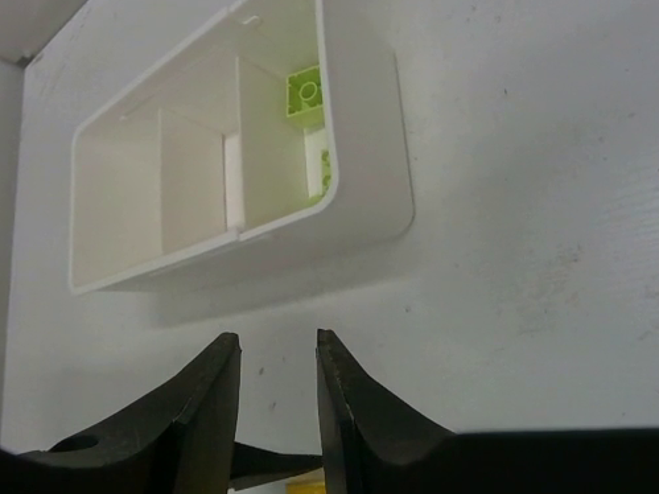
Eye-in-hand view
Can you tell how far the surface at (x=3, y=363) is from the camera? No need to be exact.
~76 cm

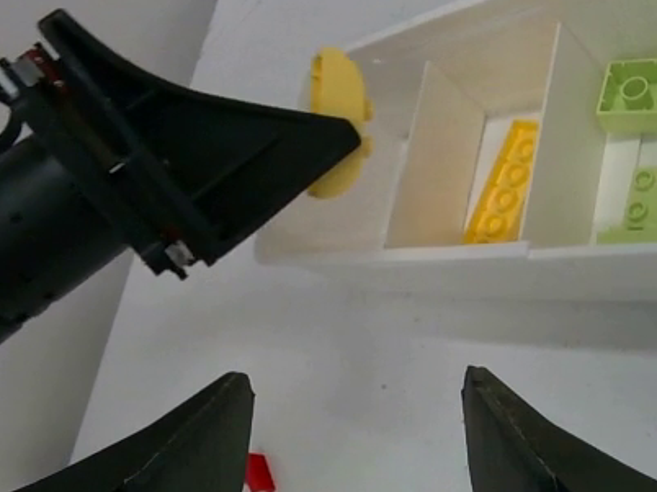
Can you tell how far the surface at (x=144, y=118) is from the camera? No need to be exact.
~24 cm

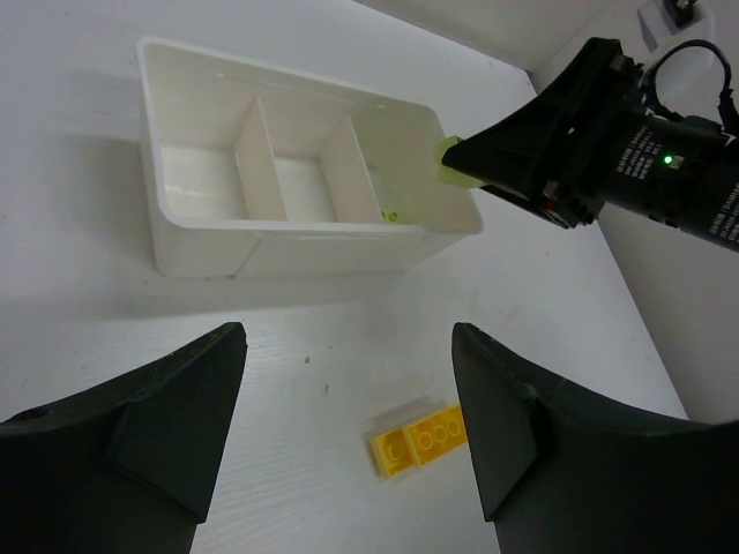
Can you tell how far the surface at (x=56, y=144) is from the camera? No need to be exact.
~32 cm

